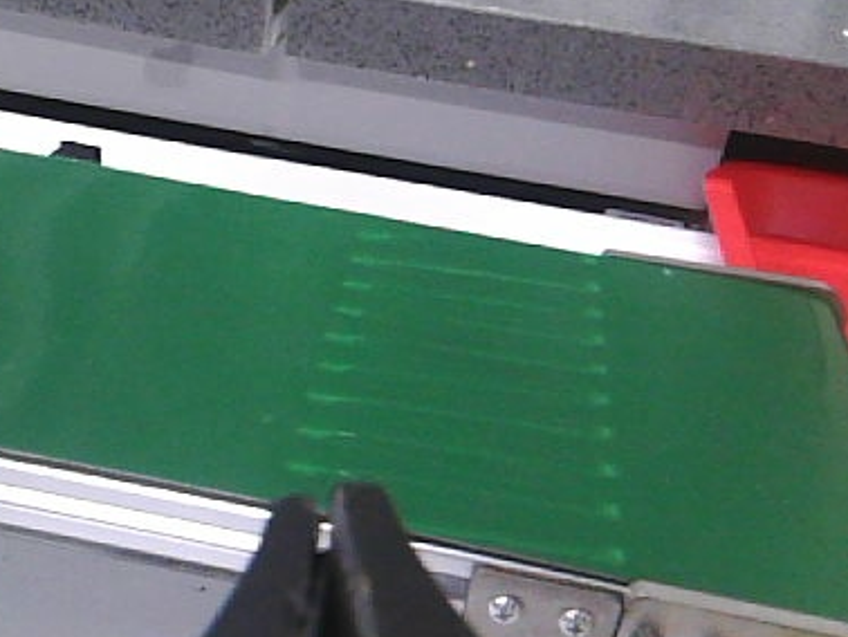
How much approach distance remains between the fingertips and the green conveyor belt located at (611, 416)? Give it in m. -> approximately 0.167 meters
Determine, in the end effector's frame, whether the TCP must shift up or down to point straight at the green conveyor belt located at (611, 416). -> down
